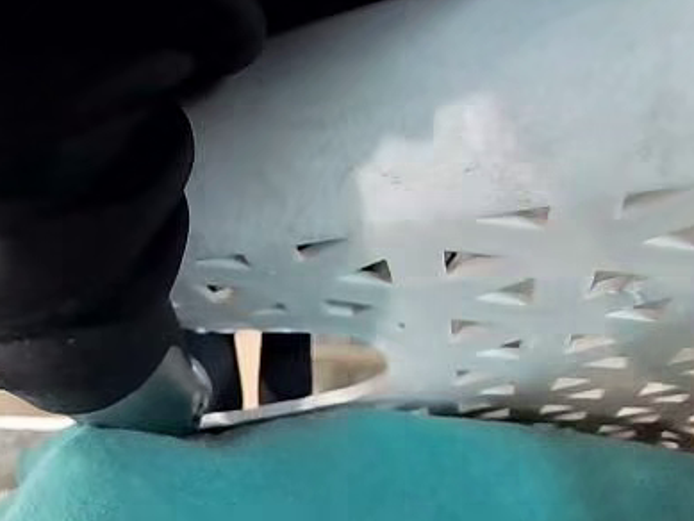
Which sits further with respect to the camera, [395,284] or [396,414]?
[396,414]

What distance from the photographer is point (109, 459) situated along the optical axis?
8.6 centimetres

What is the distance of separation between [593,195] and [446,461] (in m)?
0.06

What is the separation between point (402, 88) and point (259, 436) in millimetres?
69

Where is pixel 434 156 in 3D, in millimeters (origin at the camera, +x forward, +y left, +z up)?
(69, -10, 12)

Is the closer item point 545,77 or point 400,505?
point 545,77

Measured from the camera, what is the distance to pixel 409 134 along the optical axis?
68 millimetres

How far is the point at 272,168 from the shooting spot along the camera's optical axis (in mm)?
70

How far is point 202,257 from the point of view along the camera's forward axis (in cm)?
7.7

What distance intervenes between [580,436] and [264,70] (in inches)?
4.40

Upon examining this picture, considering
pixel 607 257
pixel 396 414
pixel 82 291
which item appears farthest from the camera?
pixel 396 414

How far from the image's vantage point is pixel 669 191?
0.07 meters

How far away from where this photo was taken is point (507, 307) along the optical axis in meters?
0.09

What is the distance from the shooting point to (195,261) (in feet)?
0.26

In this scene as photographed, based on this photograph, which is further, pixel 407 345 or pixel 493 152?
pixel 407 345

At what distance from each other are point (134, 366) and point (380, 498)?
0.188 feet

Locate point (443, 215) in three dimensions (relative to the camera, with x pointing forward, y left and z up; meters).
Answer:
(0.075, -0.012, 0.006)

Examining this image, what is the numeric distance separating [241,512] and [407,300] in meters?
0.05

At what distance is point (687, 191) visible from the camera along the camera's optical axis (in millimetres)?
73

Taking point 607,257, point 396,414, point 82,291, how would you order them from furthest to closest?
point 396,414, point 607,257, point 82,291

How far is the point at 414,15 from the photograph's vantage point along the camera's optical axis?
0.209ft

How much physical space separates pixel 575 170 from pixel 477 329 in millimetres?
36

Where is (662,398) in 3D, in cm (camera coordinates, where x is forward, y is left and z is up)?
(13.2, -7.2, -3.2)
